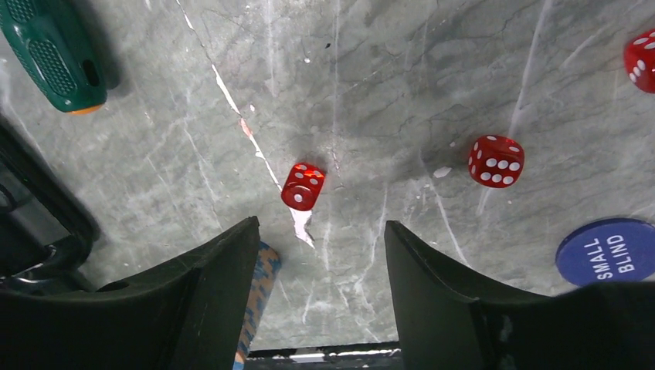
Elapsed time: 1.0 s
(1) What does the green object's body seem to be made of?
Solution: Plastic
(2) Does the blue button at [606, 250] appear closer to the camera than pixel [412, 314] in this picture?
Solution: No.
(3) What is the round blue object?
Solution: It is a small blind button, as used in poker.
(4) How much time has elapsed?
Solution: 1.0 s
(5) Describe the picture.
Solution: Two dark gripper fingers reach over a scuffed grey surface with red dice, a blue disc marked "SMALL BLIND", a green object and a black object at the edges.
